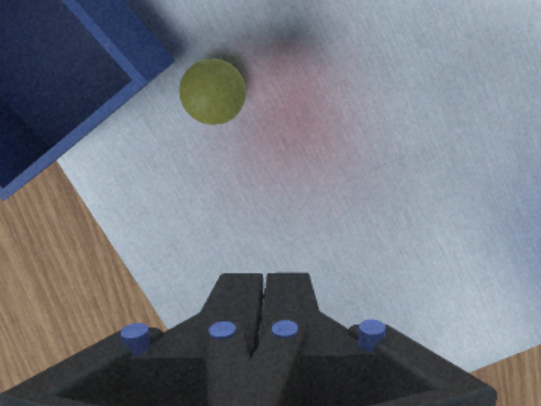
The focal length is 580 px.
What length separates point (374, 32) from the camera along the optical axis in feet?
1.16

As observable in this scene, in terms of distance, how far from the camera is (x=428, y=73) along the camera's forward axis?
1.183ft

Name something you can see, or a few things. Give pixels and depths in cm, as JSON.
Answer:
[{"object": "ball", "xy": [212, 91], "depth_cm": 33.2}, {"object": "bin", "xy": [23, 36], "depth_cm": 36.2}]

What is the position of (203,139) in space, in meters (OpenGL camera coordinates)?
(-0.044, 0.042, -0.384)

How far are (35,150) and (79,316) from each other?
13.4 centimetres

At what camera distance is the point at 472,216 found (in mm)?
396

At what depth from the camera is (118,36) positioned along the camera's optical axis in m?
0.30

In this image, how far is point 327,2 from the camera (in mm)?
348

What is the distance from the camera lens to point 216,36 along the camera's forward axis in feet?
1.18

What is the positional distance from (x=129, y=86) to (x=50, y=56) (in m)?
0.10

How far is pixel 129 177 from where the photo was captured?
0.40 metres

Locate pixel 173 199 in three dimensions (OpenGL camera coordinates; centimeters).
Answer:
(-6.6, 0.2, -40.1)

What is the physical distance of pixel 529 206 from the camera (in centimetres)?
39.1
